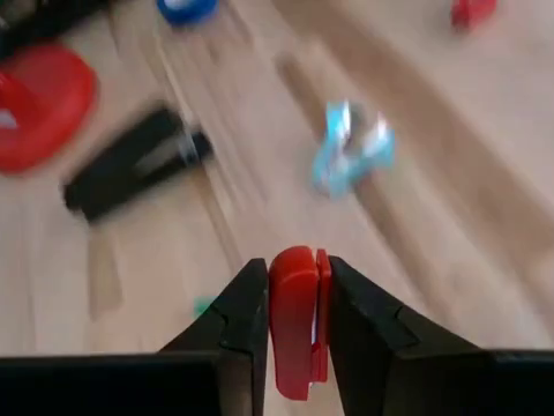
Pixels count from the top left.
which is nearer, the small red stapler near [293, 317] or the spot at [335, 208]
The small red stapler near [293, 317].

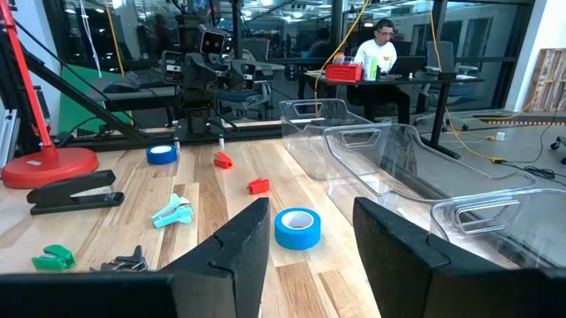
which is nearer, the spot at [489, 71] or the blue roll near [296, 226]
The blue roll near [296, 226].

